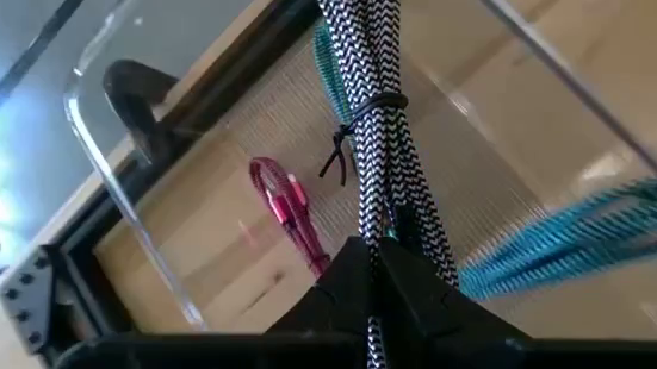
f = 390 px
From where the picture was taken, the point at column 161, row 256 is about 28.8 cm away.
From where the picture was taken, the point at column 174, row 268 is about 28.4 cm away.
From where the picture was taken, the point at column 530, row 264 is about 12.4 cm away.
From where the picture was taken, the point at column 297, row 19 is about 25.4 cm away.
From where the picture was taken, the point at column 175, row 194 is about 28.7 cm away.
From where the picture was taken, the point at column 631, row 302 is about 19.3 cm away.
